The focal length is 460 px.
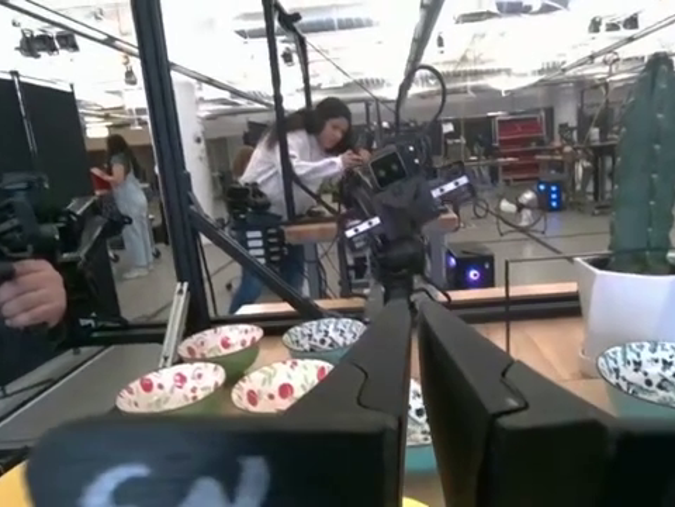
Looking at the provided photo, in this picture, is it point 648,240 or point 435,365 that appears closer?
point 435,365

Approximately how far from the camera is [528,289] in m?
0.842

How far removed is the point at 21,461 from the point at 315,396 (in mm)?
516

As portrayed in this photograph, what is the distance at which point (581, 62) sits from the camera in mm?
4007

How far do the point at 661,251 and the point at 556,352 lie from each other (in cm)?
20.3

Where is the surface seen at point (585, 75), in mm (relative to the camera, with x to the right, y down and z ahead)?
(2242, -1606, 4012)

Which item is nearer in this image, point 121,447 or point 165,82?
point 121,447

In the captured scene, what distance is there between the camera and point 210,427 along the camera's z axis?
0.036 meters

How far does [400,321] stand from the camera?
0.092m

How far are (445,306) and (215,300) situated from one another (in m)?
0.426

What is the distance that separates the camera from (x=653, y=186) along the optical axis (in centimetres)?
46.9

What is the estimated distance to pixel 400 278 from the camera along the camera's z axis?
2.435ft

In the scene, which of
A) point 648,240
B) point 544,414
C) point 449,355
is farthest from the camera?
point 648,240

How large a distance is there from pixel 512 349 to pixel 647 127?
33.8cm

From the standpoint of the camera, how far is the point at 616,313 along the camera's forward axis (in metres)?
0.497

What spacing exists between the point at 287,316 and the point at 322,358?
10.40 inches

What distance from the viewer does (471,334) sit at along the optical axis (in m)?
0.084

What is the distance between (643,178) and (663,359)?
0.198m

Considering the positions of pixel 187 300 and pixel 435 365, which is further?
pixel 187 300

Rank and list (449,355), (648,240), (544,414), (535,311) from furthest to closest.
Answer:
(535,311) > (648,240) > (449,355) > (544,414)

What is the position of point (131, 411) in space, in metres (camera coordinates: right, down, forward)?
(-0.232, 0.180, 0.541)

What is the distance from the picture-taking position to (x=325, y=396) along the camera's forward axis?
0.063 m

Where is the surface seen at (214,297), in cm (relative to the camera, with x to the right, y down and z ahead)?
(-22.8, 8.3, 88.8)
